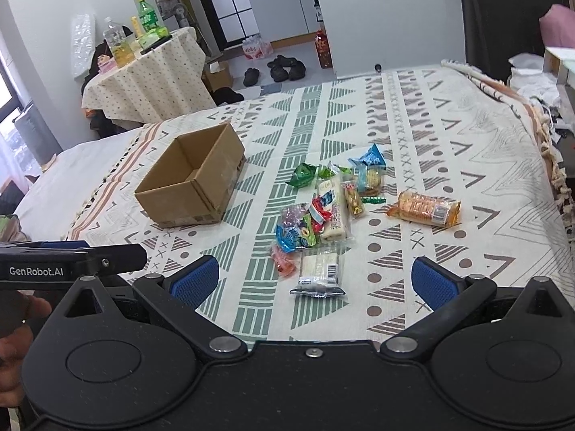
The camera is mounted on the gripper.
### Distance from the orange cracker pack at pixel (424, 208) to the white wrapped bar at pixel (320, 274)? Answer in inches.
Approx. 6.7 inches.

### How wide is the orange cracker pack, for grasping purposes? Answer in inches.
Approx. 1.6 inches.

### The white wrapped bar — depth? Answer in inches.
Approx. 14.6 inches.

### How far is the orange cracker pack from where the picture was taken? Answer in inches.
Approx. 15.7 inches.

